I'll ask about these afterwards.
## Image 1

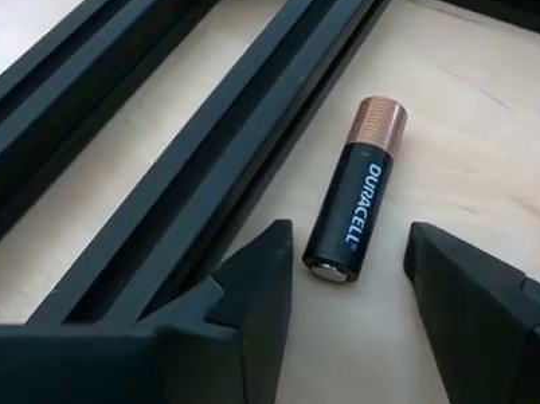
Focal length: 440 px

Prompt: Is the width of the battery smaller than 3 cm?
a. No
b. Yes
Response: b

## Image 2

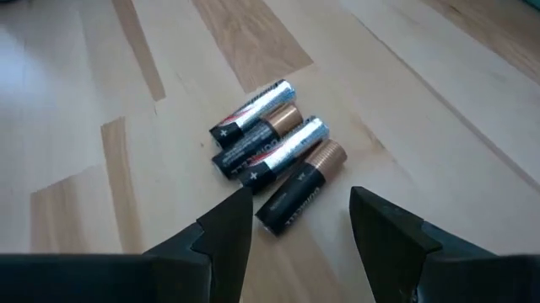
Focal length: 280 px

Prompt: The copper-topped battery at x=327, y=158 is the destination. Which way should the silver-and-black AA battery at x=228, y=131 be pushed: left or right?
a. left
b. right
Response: b

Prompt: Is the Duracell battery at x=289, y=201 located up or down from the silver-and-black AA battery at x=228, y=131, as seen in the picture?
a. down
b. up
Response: a

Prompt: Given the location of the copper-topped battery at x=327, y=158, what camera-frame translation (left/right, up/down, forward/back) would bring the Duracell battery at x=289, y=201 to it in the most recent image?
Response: 1.7 cm right, then 1.8 cm up, then 0.7 cm forward.

